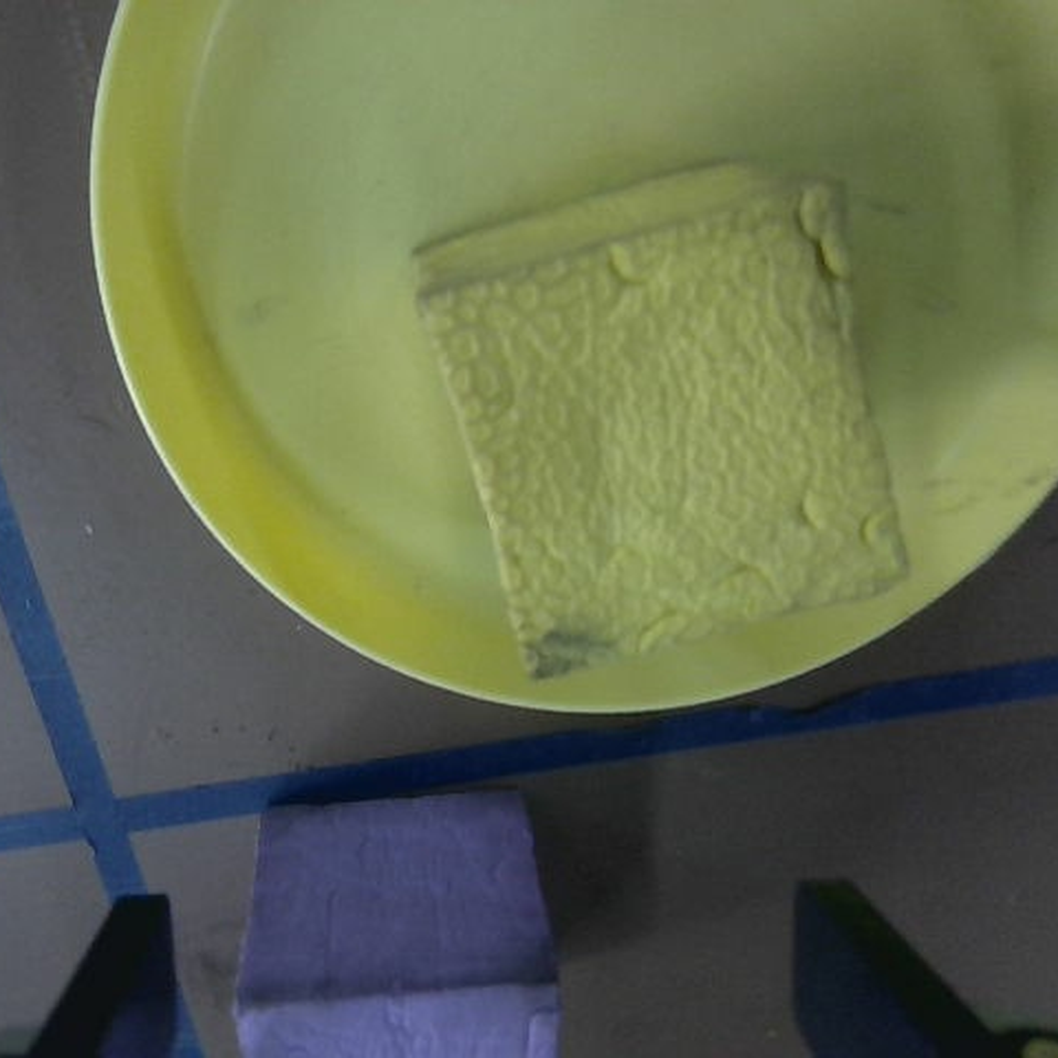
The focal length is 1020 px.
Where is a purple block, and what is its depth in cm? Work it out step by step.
Location: (397, 931)
Edge pixels: (250, 924), (547, 924)
Span in the image = 547 - 250 = 297 px
Physical span ≈ 5.9 cm
Distance = focal length * physical span / span in the image = 1020 * 5.9 / 297 = 20.3 cm
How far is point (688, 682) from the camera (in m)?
0.204
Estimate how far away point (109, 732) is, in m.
0.231
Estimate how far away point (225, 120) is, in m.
0.180
